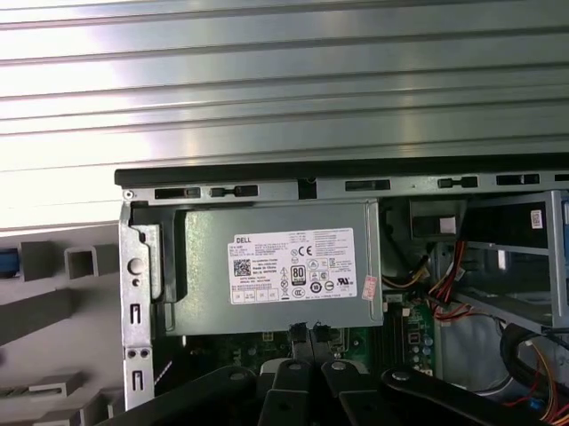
Operator: Pick the nearer of the spot at pixel <116, 228> and the spot at pixel <156, 413>.
Robot: spot at pixel <156, 413>
Operator: What distance separates the spot at pixel <12, 280> from the spot at pixel <361, 93>? (Unit: centimetres)
Robot: 39.2
Operator: How far are the spot at pixel <554, 31> and the spot at pixel <116, 228> from each other? (Unit: centimetres)
Robot: 52.1
